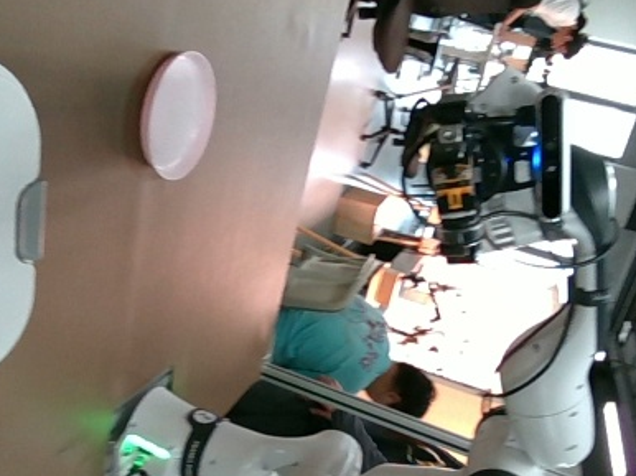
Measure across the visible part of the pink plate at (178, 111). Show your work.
Real size ≈ 17.7 cm
Opposite edges: (165, 178), (190, 52)
Size in the image = √((190 - 165)² + (178 - 52)²) = 128 px
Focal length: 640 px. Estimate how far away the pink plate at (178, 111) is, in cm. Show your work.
Distance from the camera = focal length × real size / size in the image = 640 × 17.7 / 128 = 88.5 cm
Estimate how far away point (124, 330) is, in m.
0.977
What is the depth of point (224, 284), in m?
1.300
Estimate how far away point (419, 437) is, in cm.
164.6
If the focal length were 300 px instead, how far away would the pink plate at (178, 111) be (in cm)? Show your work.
Distance from the camera = focal length × real size / size in the image = 300 × 17.7 / 128 = 41.5 cm
